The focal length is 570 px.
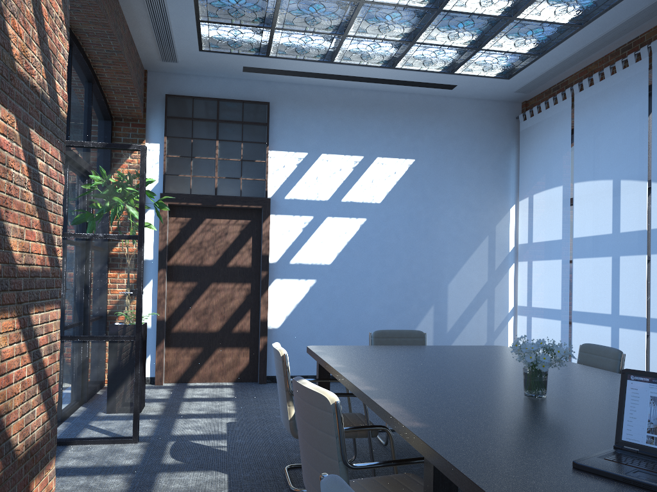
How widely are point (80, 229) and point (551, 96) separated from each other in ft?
20.0

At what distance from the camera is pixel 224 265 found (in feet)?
24.5

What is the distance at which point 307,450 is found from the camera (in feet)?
8.27

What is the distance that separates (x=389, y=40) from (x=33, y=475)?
5.27m

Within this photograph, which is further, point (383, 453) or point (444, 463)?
point (383, 453)

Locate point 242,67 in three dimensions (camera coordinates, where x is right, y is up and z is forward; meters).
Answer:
(-1.07, 2.51, 7.08)

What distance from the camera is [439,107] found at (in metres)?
8.00

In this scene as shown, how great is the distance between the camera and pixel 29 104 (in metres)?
2.97

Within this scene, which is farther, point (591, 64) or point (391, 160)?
point (391, 160)

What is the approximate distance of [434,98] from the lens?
26.2 feet

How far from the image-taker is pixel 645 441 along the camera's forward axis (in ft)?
6.03

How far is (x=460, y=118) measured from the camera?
8.05 m

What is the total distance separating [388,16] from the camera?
5676 millimetres

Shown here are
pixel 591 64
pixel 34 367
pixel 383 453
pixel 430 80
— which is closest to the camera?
pixel 34 367

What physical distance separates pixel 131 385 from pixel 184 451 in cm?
72

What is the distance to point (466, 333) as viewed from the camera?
8.01 m

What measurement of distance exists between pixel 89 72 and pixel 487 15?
4.11 m

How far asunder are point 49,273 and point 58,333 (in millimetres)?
438

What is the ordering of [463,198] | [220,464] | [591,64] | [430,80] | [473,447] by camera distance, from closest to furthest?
[473,447], [220,464], [591,64], [430,80], [463,198]

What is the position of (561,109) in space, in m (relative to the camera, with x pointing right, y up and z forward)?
(2.91, 1.99, 7.12)

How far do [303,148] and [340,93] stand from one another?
921 millimetres

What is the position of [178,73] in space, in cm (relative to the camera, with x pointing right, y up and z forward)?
(-194, 252, 735)

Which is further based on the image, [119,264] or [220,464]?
[119,264]
